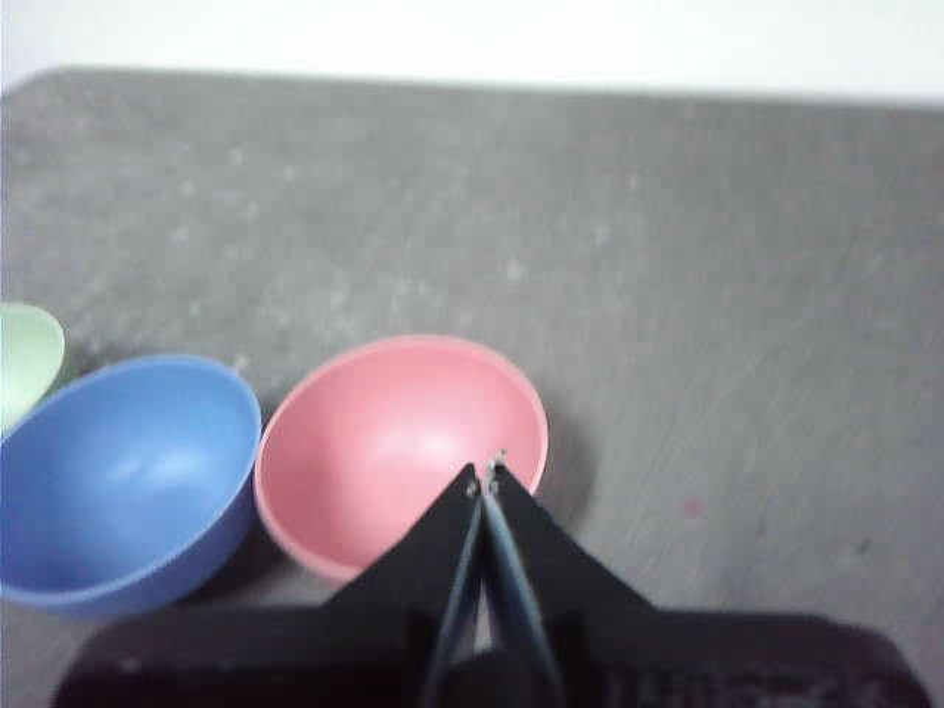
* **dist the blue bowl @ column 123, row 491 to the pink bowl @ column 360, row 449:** 14.2 cm.
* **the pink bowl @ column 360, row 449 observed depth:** 40.1 cm.
